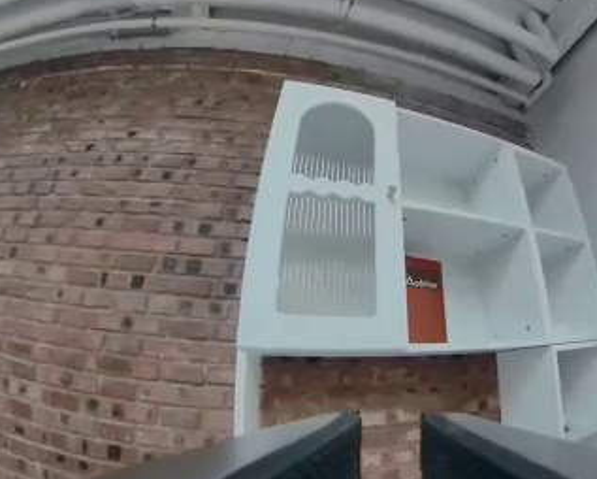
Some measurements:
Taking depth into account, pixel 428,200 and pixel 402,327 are 588 millimetres apart.
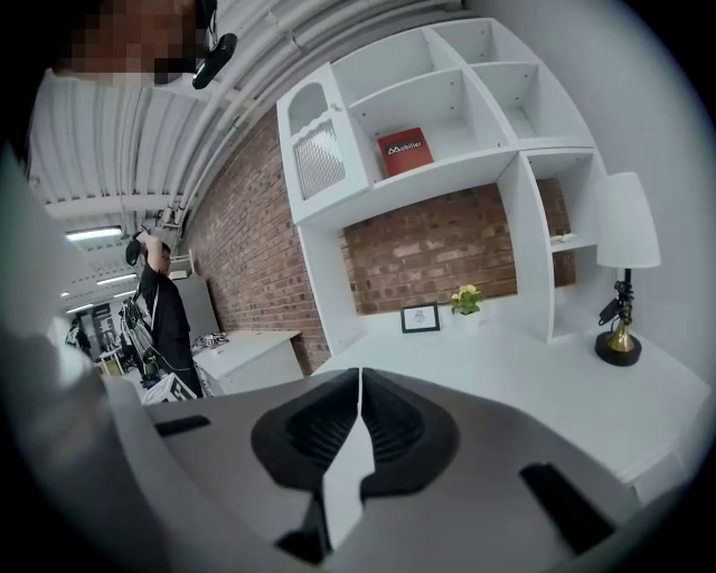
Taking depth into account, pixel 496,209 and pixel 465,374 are 621 millimetres apart.
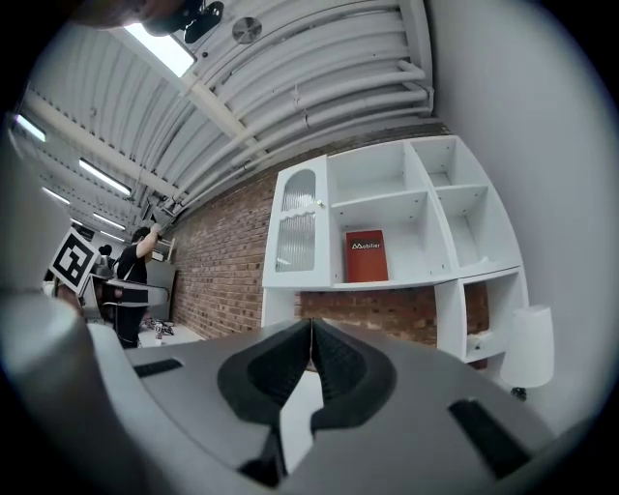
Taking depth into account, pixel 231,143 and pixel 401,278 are 1790 millimetres apart.
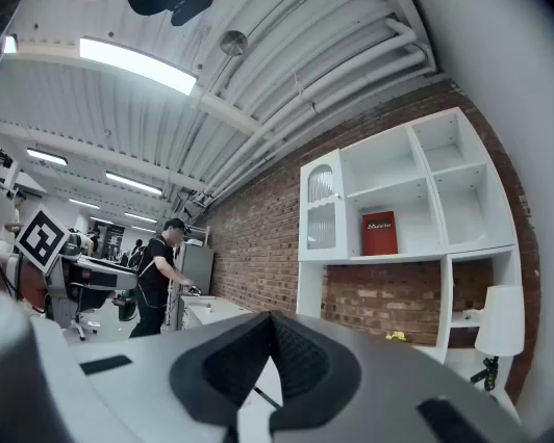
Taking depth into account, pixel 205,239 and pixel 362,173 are 3251 millimetres apart.
